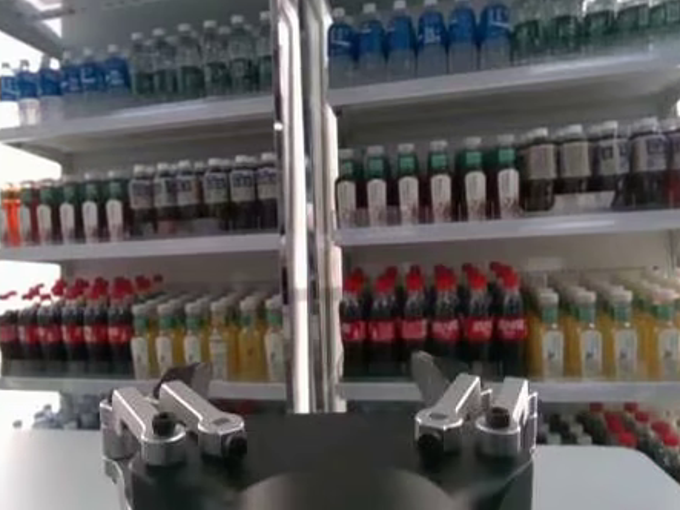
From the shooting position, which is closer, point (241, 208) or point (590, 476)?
point (590, 476)

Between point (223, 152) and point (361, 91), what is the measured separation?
1.772ft

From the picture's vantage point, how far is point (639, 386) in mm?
1074

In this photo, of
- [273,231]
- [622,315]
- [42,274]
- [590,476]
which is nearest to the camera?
[590,476]

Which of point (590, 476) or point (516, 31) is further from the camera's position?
point (516, 31)

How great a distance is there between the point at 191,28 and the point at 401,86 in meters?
0.602

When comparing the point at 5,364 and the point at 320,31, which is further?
the point at 5,364

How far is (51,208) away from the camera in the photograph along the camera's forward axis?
4.464 feet

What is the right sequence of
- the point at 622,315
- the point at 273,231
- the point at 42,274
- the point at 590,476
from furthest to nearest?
the point at 42,274
the point at 273,231
the point at 622,315
the point at 590,476

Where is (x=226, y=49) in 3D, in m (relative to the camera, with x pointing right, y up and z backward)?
(-0.298, 0.534, -1.310)

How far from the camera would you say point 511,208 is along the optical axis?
1.169 meters

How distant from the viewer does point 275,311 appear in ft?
4.055

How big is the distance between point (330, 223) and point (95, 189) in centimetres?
66.0

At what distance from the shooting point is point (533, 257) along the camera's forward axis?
146.9cm

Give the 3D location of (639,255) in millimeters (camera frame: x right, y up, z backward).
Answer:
(804, -2, -1430)

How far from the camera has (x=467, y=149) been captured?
3.916ft

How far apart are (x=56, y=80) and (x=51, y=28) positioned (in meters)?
0.441

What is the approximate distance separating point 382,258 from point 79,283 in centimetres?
91.0

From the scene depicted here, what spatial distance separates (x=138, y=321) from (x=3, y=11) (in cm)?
107.3

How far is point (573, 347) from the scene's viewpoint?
111.9 centimetres

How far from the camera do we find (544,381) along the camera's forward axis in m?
1.120

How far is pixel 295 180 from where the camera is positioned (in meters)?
1.100

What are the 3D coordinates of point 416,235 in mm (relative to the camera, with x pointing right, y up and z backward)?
(172, 44, -1174)
